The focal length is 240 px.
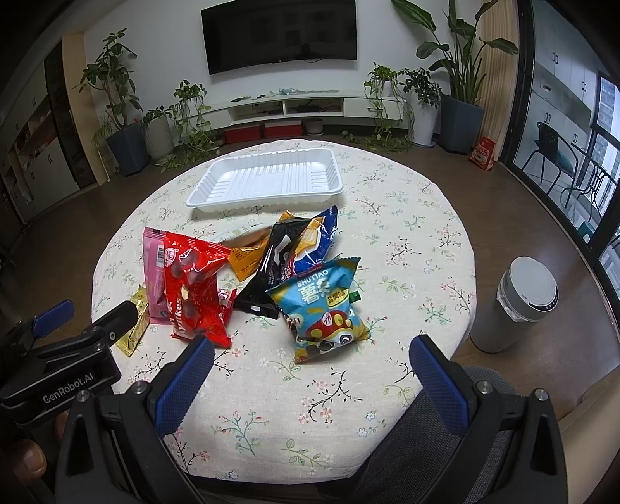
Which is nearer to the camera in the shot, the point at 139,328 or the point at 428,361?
the point at 428,361

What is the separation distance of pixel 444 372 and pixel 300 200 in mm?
347

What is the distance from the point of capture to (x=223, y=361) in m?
0.215

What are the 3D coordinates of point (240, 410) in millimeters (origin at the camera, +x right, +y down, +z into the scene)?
(-63, 126, 179)

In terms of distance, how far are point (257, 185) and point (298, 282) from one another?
31.4cm

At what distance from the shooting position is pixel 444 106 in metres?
1.450

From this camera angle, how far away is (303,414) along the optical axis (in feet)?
0.588

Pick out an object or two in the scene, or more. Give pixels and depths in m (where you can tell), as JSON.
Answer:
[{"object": "floral cloth", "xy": [407, 248], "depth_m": 0.313}, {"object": "grey bin", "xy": [519, 302]}, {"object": "light blue chip bag", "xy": [324, 310], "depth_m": 0.187}, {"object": "empty white tray", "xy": [267, 180], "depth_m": 0.445}, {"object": "black pack", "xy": [277, 260], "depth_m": 0.266}, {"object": "dark blue bag", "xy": [314, 242], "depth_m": 0.279}]

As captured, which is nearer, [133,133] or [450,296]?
[450,296]

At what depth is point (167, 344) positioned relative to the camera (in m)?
0.229

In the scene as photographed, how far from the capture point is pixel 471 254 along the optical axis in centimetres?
30.0

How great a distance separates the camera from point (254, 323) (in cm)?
24.9

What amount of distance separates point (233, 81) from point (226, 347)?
2.357 meters

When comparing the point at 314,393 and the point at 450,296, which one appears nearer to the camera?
the point at 314,393

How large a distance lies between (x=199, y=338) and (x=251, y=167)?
481mm

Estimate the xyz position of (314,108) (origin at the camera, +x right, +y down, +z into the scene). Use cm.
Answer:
(3.0, -141.7, 175.0)

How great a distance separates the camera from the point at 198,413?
0.567ft

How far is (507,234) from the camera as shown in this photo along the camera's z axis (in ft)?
3.373
